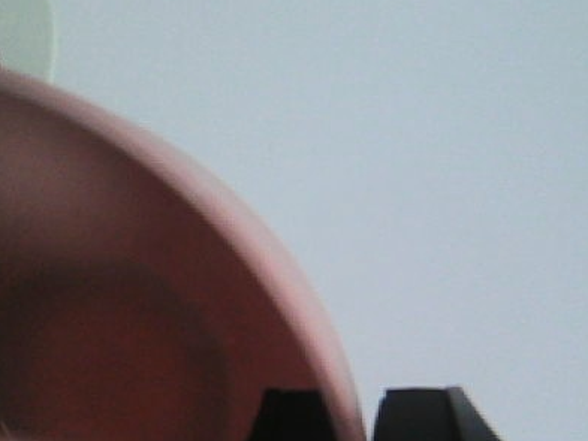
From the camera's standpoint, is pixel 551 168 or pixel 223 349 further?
pixel 551 168

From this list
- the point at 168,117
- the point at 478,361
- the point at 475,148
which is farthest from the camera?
the point at 475,148

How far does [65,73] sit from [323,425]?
0.293 meters

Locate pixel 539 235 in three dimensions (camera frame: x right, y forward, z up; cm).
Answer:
(14.0, 41.2, -0.8)

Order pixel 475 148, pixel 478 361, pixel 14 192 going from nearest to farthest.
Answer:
pixel 14 192, pixel 478 361, pixel 475 148

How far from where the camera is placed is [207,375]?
0.519 ft

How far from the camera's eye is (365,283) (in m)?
0.370

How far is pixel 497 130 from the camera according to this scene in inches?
16.75

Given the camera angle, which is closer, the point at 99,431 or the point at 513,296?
the point at 99,431

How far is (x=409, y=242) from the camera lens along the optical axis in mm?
384

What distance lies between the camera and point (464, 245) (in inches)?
15.56

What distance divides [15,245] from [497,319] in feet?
0.968

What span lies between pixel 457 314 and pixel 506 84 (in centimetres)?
15.0

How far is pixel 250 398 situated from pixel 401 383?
0.223 metres

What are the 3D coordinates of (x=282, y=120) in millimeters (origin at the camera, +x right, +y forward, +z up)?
(-6, 379, 51)

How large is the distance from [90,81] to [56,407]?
0.745 ft

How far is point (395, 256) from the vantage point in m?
0.380

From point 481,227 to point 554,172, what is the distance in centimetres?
6.6

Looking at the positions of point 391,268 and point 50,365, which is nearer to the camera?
point 50,365

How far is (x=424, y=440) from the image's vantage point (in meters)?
0.095

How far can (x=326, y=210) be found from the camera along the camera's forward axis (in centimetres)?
37.4

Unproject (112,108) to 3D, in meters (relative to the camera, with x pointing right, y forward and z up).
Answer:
(-0.083, 0.350, 0.051)

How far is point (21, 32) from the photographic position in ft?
1.089
